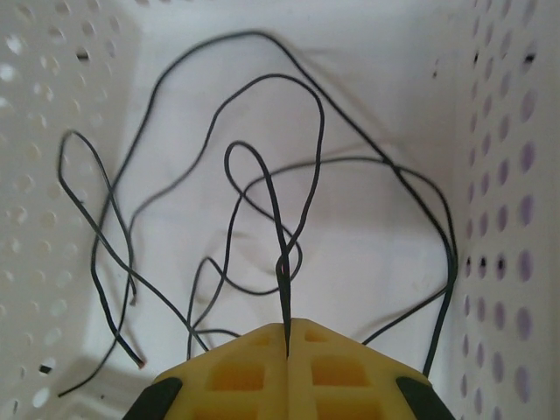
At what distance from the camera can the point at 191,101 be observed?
0.202 metres

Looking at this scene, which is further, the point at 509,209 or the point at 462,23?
the point at 462,23

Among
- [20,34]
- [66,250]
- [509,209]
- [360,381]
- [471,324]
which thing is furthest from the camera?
[66,250]

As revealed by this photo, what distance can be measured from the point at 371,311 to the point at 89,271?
0.517 ft

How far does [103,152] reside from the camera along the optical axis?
0.202 metres

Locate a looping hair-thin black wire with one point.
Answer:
(271, 188)

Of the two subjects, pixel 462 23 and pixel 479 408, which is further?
pixel 462 23

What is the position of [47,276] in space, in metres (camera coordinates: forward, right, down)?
(0.176, -0.119, 0.032)

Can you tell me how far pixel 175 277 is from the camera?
18.7 cm

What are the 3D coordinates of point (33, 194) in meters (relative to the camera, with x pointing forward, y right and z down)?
(0.166, -0.119, -0.009)

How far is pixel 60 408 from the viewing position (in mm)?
183

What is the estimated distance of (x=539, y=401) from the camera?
0.261 feet

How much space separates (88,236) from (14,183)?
50 millimetres

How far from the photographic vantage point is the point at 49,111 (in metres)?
0.170

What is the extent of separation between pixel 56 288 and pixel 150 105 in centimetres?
11.5

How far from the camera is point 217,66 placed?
0.201m

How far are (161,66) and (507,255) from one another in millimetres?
205

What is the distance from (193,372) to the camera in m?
0.066
